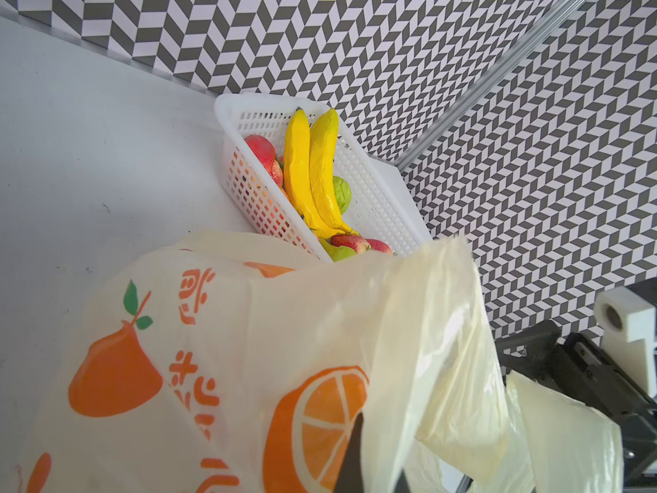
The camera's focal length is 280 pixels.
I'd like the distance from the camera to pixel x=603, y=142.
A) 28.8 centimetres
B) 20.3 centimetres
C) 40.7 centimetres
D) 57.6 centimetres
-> D
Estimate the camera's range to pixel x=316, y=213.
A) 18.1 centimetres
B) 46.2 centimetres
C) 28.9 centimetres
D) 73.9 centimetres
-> B
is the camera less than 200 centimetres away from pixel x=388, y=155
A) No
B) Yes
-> B
